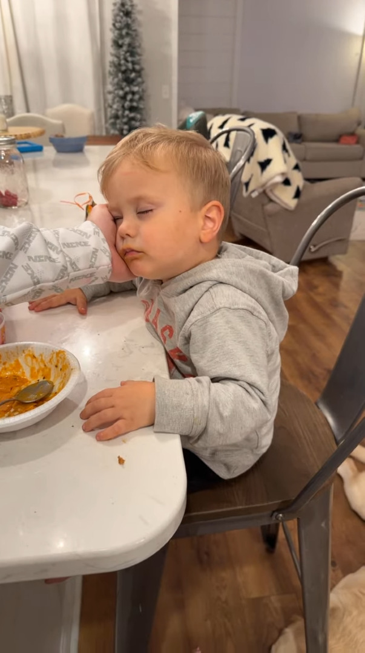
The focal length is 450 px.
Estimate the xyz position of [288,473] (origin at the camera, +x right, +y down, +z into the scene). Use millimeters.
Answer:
(180, 249, 765)

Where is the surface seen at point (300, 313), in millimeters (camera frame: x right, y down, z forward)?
(667, -74, 2545)

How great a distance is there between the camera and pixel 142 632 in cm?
78

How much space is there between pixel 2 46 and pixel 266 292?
14.7 ft

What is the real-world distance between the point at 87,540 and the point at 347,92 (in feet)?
21.6

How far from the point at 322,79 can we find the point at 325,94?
0.58 ft

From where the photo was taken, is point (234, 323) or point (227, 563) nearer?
point (234, 323)

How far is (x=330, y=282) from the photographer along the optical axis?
2906 mm

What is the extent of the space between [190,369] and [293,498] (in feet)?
0.87

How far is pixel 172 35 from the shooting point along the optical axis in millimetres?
4277

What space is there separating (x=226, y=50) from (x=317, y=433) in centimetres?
546

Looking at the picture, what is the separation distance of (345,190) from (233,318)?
2.73m

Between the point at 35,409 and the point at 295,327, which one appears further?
the point at 295,327

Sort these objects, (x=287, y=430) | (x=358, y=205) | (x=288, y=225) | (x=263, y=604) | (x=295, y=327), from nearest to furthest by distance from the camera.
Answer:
(x=287, y=430) → (x=263, y=604) → (x=295, y=327) → (x=288, y=225) → (x=358, y=205)

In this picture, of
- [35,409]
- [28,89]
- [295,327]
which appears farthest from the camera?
[28,89]

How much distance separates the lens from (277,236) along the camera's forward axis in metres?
2.92

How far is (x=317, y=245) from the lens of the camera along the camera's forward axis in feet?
9.87

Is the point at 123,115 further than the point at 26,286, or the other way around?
the point at 123,115

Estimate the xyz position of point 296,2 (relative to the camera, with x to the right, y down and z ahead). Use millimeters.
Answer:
(1285, -3668, 5086)

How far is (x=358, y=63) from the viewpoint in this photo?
18.2ft

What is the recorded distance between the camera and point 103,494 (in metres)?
0.41

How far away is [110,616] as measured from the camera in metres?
1.08

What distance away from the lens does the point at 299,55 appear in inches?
212
